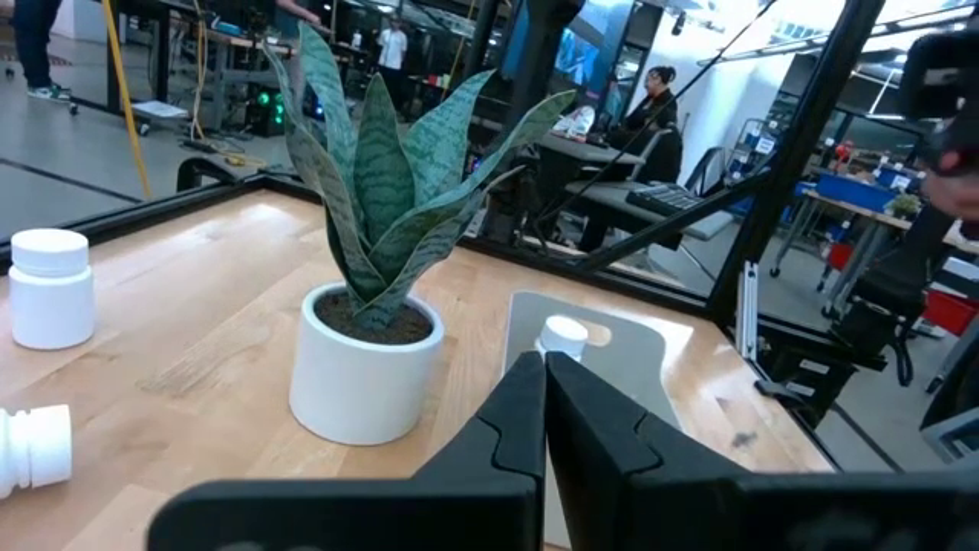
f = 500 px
[INFO] finger alignment to the white cylinder located at (358,389): 9 cm left; 11 cm down.
[INFO] claw tip to the bottle located at (35,430) distance: 25 cm.
